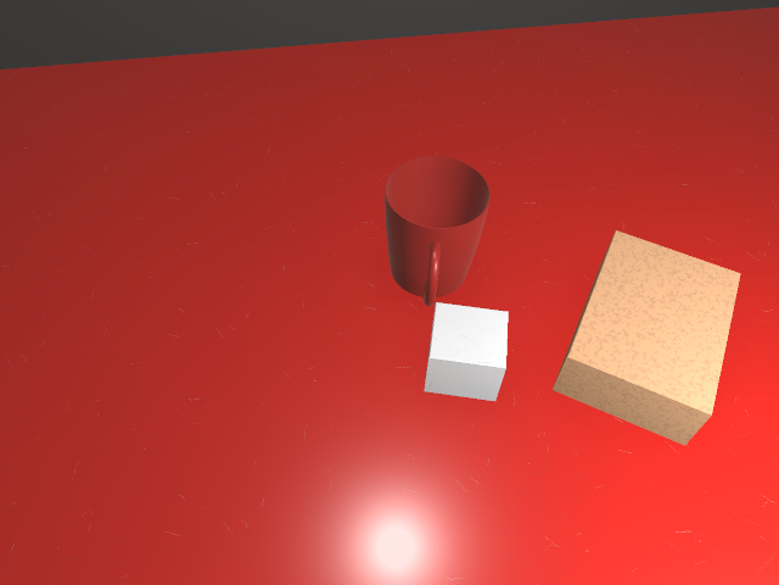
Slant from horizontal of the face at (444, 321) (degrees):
0°
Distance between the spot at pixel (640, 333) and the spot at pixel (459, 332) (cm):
16.2 cm
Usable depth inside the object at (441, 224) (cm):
10.9 cm
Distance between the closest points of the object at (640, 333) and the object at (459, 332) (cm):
5.2 cm
